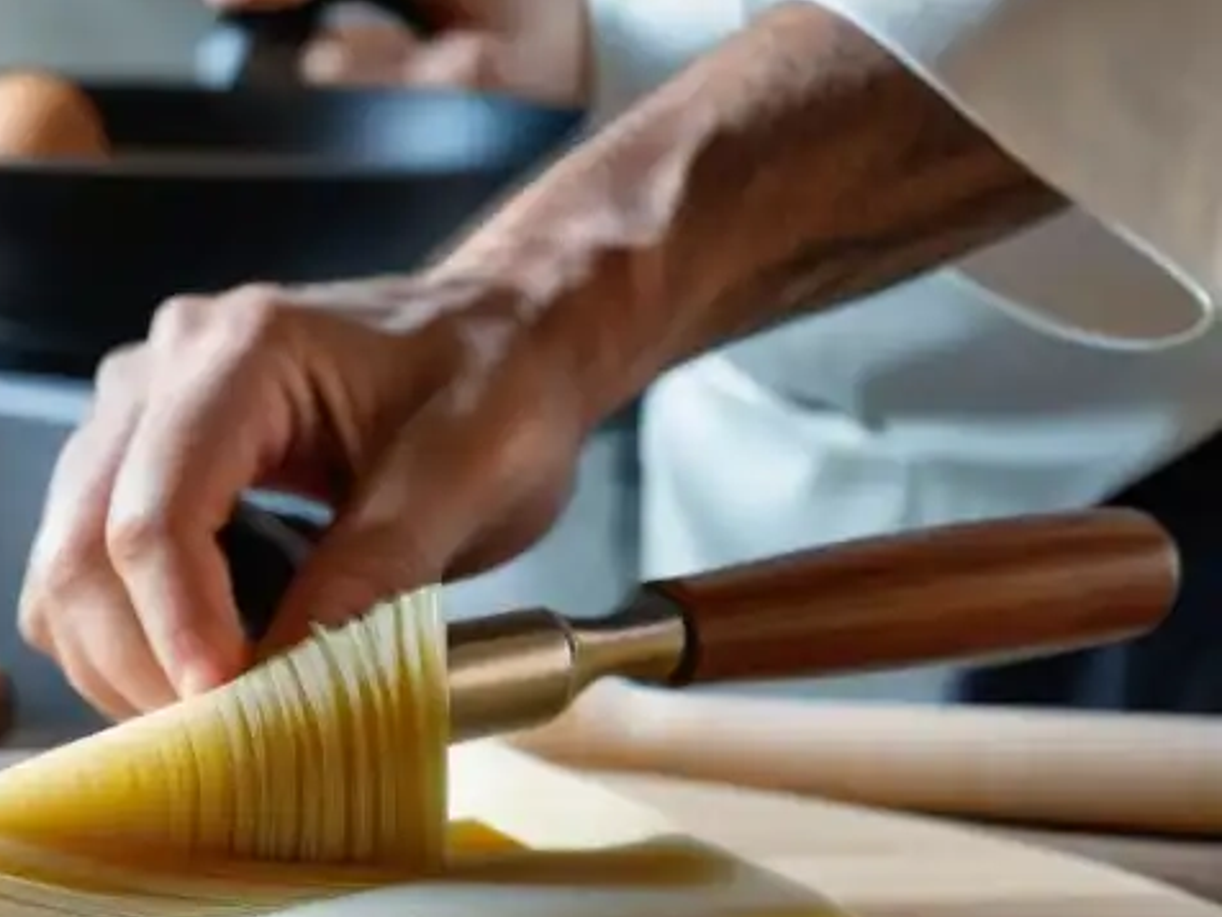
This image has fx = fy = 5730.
Depth comparison between the black frying pan at column 168, row 181 and the pasta cutter at column 789, row 612: which is farther? Answer in JSON.
Answer:
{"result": "black frying pan"}
